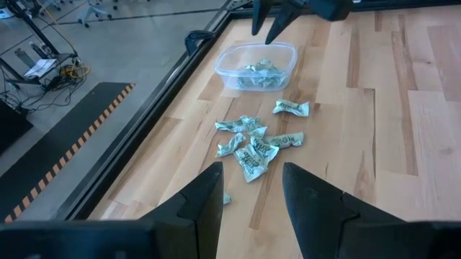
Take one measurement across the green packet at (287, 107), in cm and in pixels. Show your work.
Real size ≈ 5.0 cm
Endpoints: (276, 106), (308, 109)
Size in pixels = √((308 − 276)² + (109 − 106)²) = 32 px
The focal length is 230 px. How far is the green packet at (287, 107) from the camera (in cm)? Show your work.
Depth = focal length × real size ÷ size in pixels = 230 × 5.0 ÷ 32 = 35.9 cm
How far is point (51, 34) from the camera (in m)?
3.120
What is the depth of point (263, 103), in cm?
40.5
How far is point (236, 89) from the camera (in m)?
0.448
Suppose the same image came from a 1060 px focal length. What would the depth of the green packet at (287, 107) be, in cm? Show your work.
Depth = focal length × real size ÷ size in pixels = 1060 × 5.0 ÷ 32 = 165.6 cm
